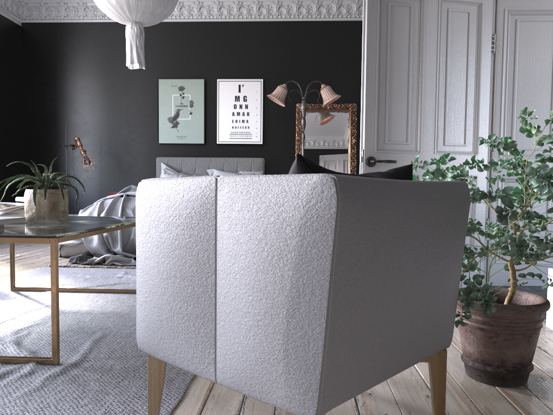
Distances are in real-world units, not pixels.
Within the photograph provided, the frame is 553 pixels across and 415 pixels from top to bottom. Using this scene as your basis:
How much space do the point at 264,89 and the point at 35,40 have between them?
3930mm

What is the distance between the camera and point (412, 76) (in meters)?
3.63

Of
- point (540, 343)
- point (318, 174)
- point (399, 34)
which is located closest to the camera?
point (318, 174)

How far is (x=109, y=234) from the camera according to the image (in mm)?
5081

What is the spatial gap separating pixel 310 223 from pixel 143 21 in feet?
12.7

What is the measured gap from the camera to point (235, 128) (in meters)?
7.88

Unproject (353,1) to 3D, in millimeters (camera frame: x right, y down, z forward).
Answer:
(1241, -3453, 7667)

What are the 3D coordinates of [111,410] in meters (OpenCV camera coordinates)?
(-0.57, 0.66, 1.65)

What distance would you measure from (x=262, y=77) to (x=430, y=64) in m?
4.59

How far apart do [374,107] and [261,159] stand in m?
4.34

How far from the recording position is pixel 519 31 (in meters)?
3.80

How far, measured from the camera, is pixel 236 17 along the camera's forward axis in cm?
780

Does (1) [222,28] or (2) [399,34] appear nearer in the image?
(2) [399,34]

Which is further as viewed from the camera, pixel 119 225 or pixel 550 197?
pixel 119 225

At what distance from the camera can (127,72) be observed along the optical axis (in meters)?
7.97

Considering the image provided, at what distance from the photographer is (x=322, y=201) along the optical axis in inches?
40.2

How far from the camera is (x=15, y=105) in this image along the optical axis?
787 centimetres

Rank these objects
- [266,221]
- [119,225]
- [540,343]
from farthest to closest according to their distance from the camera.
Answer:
[119,225], [540,343], [266,221]

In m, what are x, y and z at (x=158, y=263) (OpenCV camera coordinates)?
(-0.34, 0.14, 1.38)

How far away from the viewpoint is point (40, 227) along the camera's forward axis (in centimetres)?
242

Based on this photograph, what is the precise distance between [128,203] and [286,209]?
15.2 ft

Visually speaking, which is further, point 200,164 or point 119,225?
point 200,164

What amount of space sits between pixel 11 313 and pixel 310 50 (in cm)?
629
